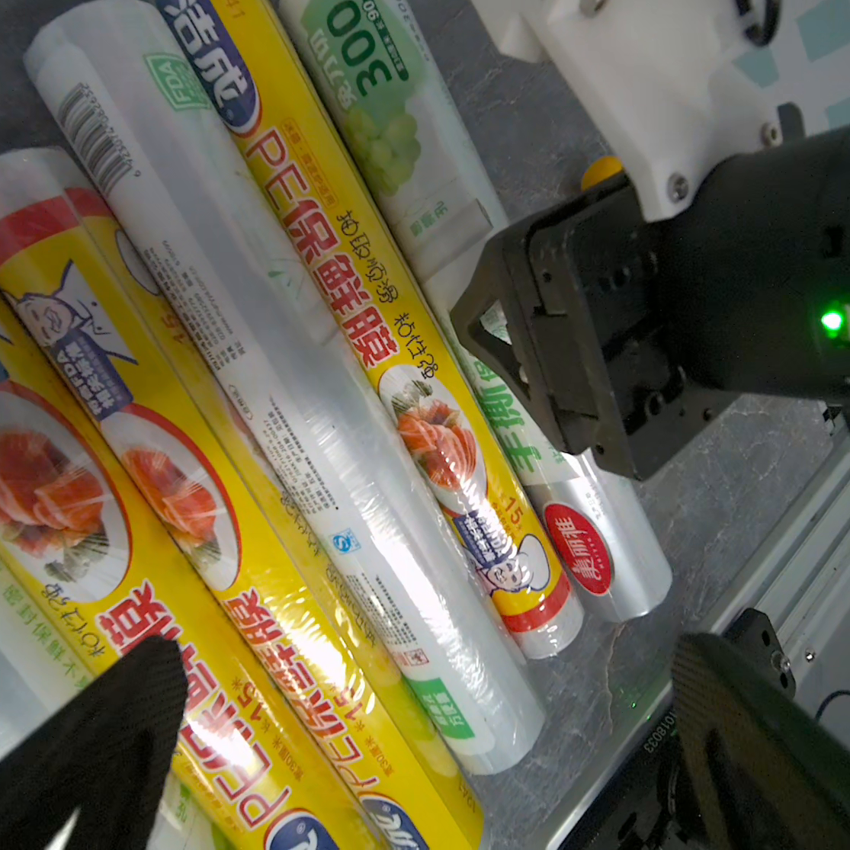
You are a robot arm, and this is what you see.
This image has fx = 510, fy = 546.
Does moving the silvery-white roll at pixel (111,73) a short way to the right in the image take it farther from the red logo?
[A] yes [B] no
[B]
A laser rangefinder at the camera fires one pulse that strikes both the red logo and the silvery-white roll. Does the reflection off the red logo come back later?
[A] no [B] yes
[B]
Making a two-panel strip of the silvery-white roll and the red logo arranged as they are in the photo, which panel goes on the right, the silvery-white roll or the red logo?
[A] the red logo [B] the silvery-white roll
[A]
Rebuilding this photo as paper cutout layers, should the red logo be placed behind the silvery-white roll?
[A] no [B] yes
[B]
